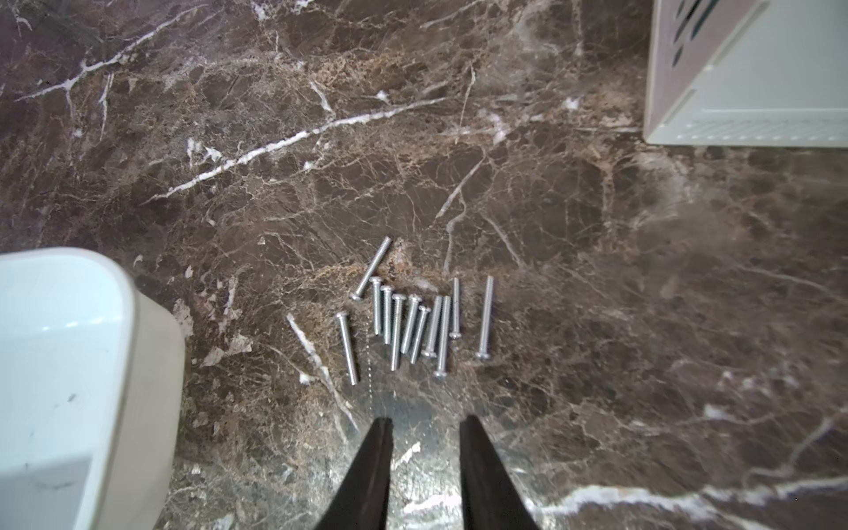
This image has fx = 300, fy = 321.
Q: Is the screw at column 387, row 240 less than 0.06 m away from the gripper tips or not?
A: No
